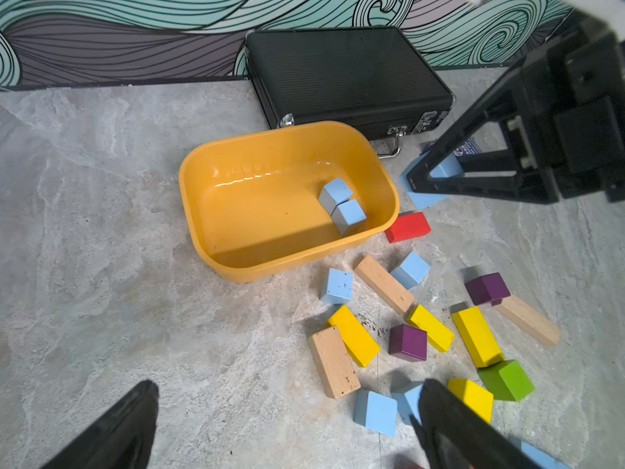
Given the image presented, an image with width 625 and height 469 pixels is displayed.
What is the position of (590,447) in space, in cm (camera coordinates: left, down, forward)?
(-30.5, 22.0, 31.8)

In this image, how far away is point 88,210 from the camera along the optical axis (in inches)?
12.00

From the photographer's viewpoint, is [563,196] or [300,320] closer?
[563,196]

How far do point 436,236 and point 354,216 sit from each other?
0.457ft

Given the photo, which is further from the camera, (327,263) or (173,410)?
(327,263)

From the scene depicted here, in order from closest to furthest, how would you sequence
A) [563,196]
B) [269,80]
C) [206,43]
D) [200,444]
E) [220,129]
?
[563,196]
[200,444]
[269,80]
[220,129]
[206,43]

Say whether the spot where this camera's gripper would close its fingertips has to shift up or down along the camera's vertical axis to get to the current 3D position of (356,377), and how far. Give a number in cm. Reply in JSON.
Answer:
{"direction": "down", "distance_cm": 8.1}

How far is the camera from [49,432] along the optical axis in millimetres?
212

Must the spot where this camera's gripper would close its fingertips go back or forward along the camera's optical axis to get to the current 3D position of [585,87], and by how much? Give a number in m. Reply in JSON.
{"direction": "forward", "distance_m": 0.025}

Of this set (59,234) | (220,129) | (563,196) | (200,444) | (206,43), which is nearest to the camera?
(563,196)

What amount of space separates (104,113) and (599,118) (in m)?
0.515

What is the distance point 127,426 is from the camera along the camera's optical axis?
70 millimetres

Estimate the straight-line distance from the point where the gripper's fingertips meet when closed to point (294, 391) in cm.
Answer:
20.6

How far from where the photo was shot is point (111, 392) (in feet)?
0.770

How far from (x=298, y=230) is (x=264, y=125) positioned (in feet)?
0.621

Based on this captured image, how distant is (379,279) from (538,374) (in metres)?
0.217

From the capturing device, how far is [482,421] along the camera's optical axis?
0.076 metres

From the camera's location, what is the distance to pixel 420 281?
1.077 ft

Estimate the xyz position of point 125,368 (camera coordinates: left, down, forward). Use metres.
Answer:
(0.188, 0.126, 0.246)

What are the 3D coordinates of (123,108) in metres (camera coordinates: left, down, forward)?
(0.293, -0.182, 0.383)

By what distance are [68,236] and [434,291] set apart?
1.505 ft

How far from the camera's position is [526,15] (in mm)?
624

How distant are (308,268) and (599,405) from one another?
0.375 meters

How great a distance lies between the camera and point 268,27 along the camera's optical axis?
45.1 cm

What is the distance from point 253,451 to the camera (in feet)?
0.797

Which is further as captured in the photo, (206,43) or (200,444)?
(206,43)

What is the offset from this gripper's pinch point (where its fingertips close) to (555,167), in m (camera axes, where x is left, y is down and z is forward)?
(-0.127, -0.082, 0.047)
